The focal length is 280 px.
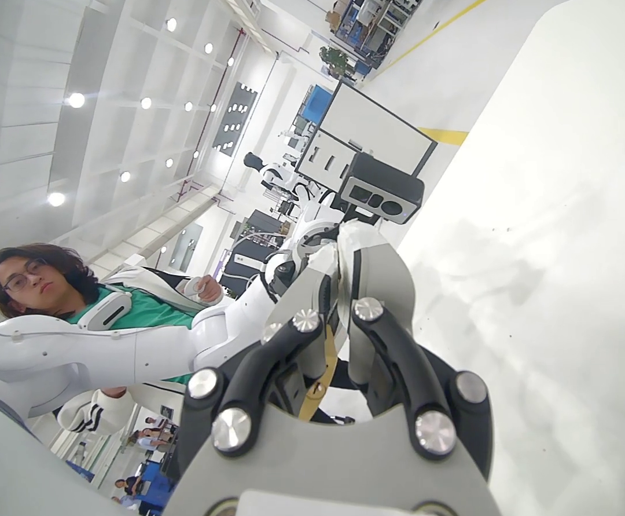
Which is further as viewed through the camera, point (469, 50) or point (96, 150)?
point (96, 150)

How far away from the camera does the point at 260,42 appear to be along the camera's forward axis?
5087 millimetres

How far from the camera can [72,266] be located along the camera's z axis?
0.932 meters

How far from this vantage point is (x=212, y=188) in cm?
594.8

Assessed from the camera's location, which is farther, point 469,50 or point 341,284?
point 469,50

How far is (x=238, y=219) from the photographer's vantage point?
19.411ft

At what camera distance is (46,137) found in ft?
9.637

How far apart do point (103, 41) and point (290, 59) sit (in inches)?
135.58

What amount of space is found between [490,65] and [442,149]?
0.659 metres

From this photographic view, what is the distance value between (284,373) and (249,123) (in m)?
6.360

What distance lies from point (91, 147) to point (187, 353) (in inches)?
175.05

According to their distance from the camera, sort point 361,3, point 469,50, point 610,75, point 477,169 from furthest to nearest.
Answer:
1. point 361,3
2. point 469,50
3. point 477,169
4. point 610,75

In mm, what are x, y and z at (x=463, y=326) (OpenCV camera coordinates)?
(187, 84, 334)

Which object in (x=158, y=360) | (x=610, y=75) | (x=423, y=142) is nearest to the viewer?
(x=610, y=75)

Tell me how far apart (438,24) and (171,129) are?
14.899 ft

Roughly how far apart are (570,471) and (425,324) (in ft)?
0.729

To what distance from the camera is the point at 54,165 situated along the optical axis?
324.7 cm

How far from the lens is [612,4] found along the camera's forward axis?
267mm

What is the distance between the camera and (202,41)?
4.469 meters

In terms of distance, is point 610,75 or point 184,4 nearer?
point 610,75

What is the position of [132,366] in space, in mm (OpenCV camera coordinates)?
(-297, 179, 467)

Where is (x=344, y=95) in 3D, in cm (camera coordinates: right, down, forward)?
(21.0, -104.6, 170.2)

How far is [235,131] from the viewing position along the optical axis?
5661mm
